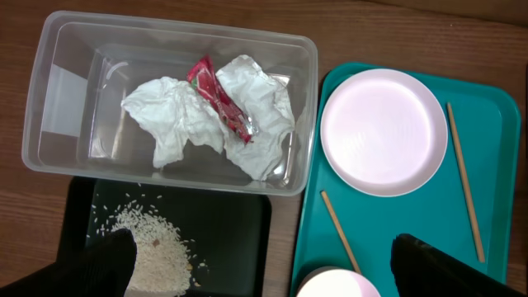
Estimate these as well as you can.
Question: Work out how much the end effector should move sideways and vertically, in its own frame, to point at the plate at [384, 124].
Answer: 182 millimetres to the right; 74 millimetres down

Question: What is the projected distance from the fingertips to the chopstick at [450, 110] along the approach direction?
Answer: 327 millimetres

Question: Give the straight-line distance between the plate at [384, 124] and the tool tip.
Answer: 369 millimetres

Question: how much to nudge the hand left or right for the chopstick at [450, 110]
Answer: 287 millimetres to the right

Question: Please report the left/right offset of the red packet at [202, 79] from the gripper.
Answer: 85 millimetres to the left

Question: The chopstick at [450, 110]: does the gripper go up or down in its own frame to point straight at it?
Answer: down

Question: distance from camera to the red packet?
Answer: 363 millimetres

